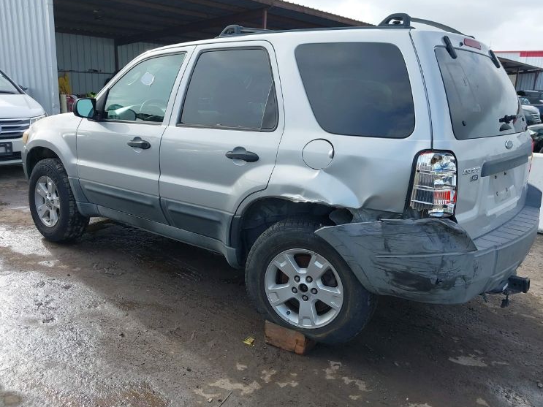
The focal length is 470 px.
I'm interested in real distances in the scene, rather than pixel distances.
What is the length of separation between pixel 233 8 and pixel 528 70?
1520 inches

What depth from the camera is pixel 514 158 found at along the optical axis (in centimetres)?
304

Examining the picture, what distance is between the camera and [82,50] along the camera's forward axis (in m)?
20.2

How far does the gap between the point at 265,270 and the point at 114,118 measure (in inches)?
80.6

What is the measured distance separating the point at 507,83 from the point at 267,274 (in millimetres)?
2197

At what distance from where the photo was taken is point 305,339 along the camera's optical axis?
9.87 ft

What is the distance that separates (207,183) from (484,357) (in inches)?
87.8

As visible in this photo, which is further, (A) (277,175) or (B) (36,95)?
(B) (36,95)

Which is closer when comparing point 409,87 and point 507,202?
point 409,87

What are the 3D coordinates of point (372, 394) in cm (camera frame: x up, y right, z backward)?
(-110, 58, -268)

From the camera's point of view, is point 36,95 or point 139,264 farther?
point 36,95

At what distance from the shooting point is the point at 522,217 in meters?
3.16

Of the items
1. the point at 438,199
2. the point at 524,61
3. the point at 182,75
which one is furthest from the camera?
the point at 524,61

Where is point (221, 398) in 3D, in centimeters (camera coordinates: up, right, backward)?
(-108, -28, -261)

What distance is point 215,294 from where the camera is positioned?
3884 millimetres

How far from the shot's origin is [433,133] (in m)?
2.46

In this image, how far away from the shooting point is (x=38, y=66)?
10.1m

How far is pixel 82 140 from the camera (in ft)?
14.2

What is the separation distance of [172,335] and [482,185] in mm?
2222

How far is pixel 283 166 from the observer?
2913mm

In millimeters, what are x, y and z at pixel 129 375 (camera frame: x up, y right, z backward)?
(-1014, -832, -2792)

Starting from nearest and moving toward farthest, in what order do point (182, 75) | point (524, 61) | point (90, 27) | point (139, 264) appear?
point (182, 75) < point (139, 264) < point (90, 27) < point (524, 61)

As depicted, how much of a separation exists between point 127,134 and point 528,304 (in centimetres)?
365
